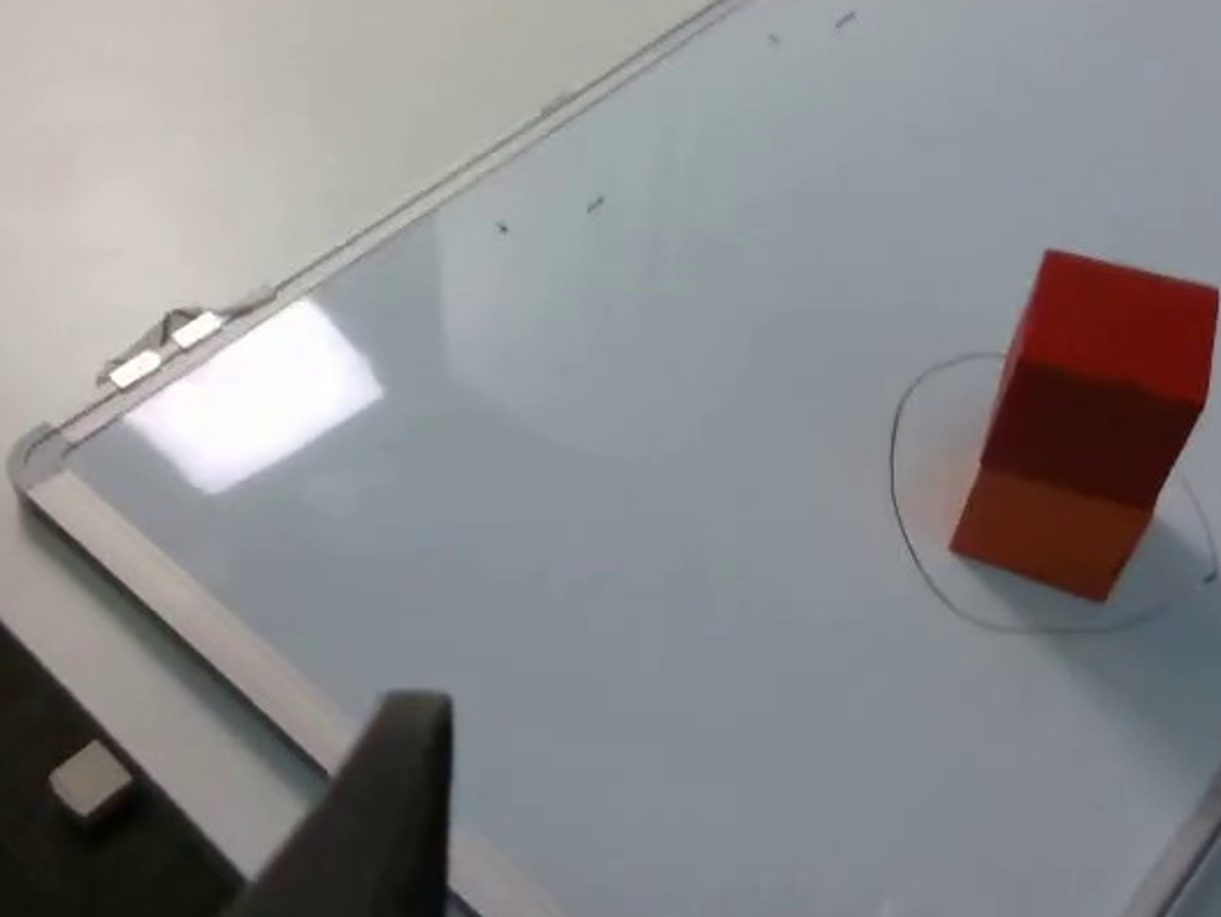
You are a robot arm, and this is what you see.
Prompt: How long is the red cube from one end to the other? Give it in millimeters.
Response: I'd say 105 mm.

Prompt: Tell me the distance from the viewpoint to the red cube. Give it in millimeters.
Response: Looks like 388 mm.

